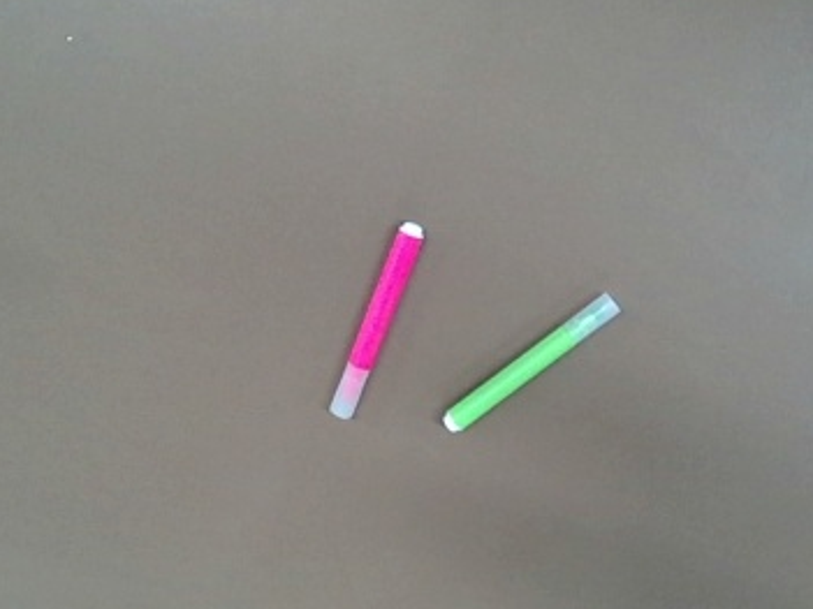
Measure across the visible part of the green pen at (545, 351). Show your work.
Physical size: about 13.2 cm
Edges: (446, 427), (612, 302)
Size in pixels = sqrt((612 - 446)^2 + (427 - 302)^2) = 208 px
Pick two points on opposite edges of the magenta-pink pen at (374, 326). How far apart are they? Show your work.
Physical size: about 13.6 cm
Edges: (338, 417), (415, 224)
Size in pixels = sqrt((415 - 338)^2 + (417 - 224)^2) = 208 px
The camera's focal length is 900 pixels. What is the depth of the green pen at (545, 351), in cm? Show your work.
Distance from the camera = focal length * physical size / size in pixels = 900 * 13.2 / 208 = 57.1 cm
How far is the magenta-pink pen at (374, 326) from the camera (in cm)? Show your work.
Distance from the camera = focal length * physical size / size in pixels = 900 * 13.6 / 208 = 58.8 cm
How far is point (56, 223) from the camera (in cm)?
56.3
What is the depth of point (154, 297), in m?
0.574
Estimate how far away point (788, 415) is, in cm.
58.4
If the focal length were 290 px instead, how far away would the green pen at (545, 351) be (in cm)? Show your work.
Distance from the camera = focal length * physical size / size in pixels = 290 * 13.2 / 208 = 18.4 cm
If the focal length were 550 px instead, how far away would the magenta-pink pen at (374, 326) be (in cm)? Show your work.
Distance from the camera = focal length * physical size / size in pixels = 550 * 13.6 / 208 = 36.0 cm
